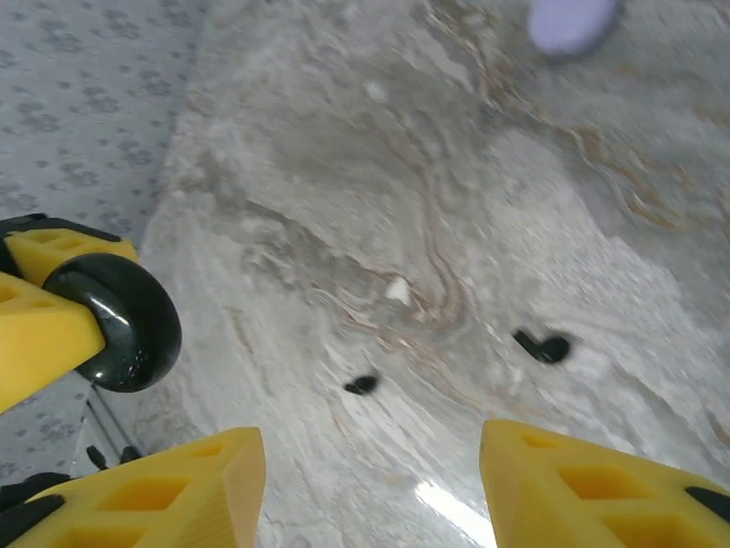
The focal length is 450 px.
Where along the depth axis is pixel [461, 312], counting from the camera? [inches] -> 11.2 in or so.
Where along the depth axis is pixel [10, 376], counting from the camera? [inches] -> It's roughly 5.0 in from the lens.
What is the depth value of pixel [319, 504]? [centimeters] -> The camera is 33.8 cm from pixel [319, 504].
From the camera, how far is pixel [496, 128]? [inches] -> 11.5 in, roughly.
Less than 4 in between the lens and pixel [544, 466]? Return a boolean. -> True
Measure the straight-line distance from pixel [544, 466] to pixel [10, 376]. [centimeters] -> Close to 14.2 cm.
